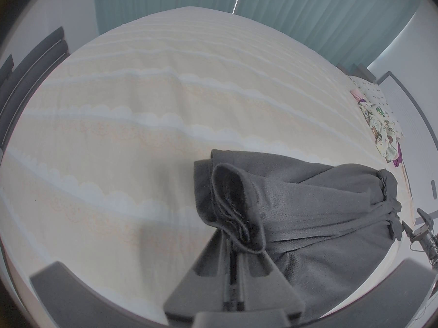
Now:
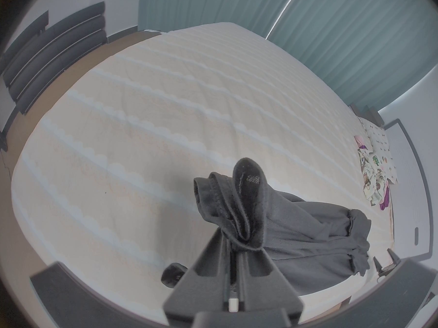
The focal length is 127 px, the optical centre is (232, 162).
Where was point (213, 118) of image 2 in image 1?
[148, 76]
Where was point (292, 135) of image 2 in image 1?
[272, 81]
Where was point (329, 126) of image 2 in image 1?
[320, 78]
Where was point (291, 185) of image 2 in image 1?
[285, 141]
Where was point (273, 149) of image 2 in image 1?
[245, 95]
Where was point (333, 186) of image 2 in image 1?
[345, 141]
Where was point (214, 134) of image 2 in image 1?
[148, 92]
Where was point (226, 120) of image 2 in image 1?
[167, 74]
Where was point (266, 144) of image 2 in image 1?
[232, 90]
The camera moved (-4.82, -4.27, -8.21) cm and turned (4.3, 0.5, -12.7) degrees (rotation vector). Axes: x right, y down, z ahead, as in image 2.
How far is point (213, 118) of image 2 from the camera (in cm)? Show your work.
Same point in image 1: (148, 76)
Lens distortion: too large to triangulate
Depth by eye ≈ 21.2 cm
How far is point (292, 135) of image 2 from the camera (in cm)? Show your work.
Same point in image 1: (272, 81)
Lens distortion: too large to triangulate
Depth by eye ≈ 28.3 cm
